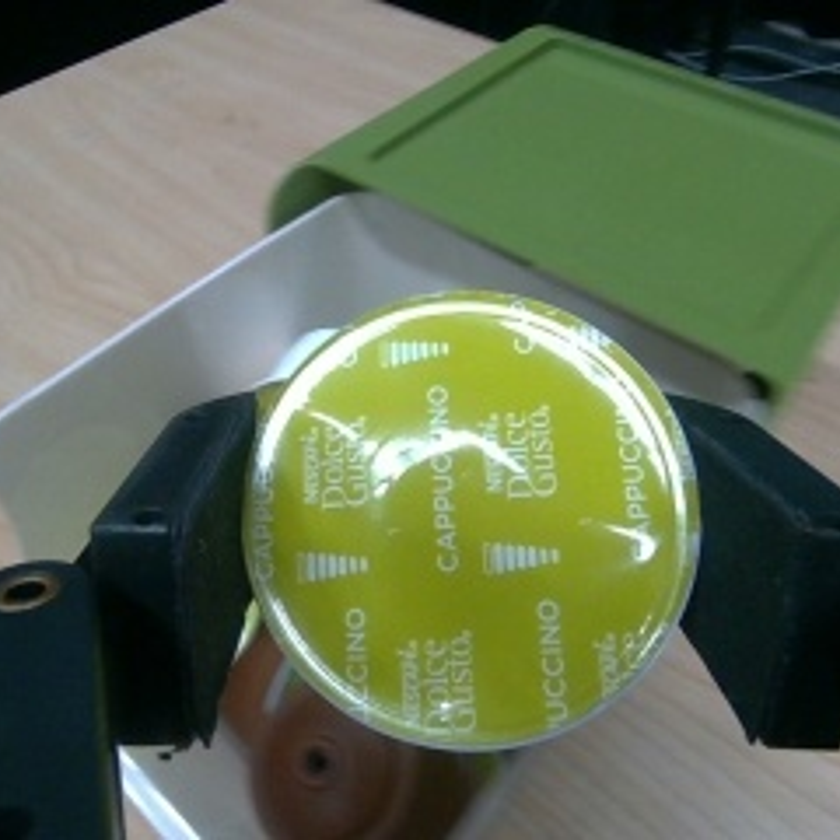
the yellow-lidded cup how wide
Answer in a sentence. My estimate is 50mm.
i need the depth for the yellow-lidded cup
Tell me briefly. 84mm, roughly.
